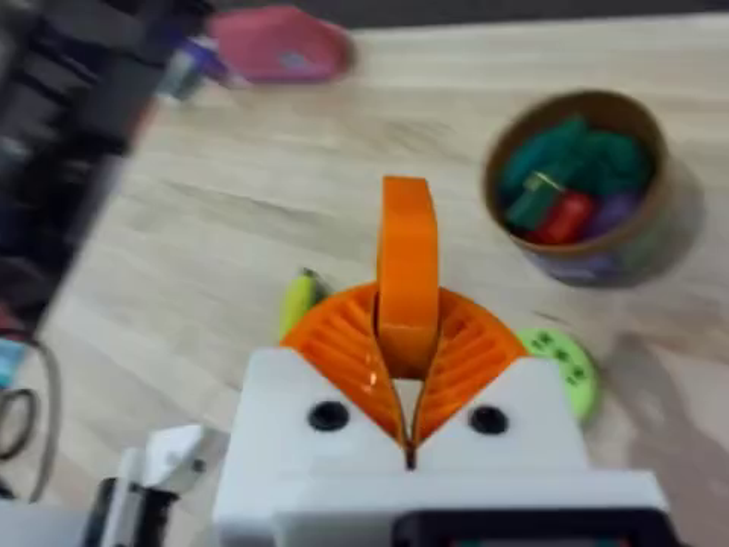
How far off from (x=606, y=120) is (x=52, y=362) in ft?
2.696

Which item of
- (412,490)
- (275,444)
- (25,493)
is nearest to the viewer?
(412,490)

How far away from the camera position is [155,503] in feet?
1.395

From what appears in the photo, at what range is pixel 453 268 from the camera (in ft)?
1.810

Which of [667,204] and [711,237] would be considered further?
[711,237]

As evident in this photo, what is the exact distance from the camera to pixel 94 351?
0.813 meters

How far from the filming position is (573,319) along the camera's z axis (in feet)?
1.535

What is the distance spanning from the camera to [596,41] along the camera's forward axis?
0.561m

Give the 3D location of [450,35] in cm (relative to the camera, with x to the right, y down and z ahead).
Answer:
(10.6, -29.3, 67.6)

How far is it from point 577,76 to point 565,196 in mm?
191

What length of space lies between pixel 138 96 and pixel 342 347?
5.612 ft

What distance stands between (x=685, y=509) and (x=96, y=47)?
2304 mm

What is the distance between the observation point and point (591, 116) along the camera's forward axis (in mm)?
442

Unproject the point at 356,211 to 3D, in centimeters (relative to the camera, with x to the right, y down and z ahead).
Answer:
(-0.9, -7.2, 65.1)

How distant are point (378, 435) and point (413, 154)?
1.752ft

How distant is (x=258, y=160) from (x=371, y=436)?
696 mm

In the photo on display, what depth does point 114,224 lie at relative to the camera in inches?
36.00

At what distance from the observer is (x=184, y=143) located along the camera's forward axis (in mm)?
899

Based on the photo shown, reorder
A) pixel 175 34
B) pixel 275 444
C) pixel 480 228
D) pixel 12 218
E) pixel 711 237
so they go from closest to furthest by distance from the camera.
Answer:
pixel 275 444, pixel 711 237, pixel 480 228, pixel 175 34, pixel 12 218

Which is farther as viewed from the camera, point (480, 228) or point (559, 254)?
point (480, 228)

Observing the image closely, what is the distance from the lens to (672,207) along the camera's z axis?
16.27 inches

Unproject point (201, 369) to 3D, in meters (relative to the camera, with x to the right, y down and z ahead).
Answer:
(-0.197, 0.117, 0.687)

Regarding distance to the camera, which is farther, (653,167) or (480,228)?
(480,228)
